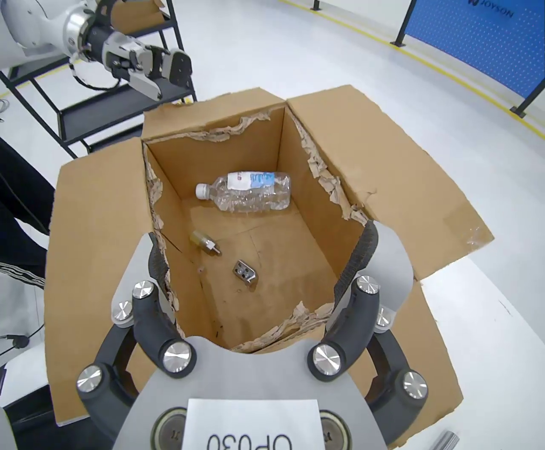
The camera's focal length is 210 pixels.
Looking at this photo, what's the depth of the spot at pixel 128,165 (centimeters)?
approx. 27.1 centimeters
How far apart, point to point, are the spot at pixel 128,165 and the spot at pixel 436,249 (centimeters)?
approx. 37.4 centimeters
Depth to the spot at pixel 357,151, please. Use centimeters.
approx. 26.1 centimeters
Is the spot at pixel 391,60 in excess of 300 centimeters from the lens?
no
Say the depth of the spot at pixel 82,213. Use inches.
approx. 9.4 inches
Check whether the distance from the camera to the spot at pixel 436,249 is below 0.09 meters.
no
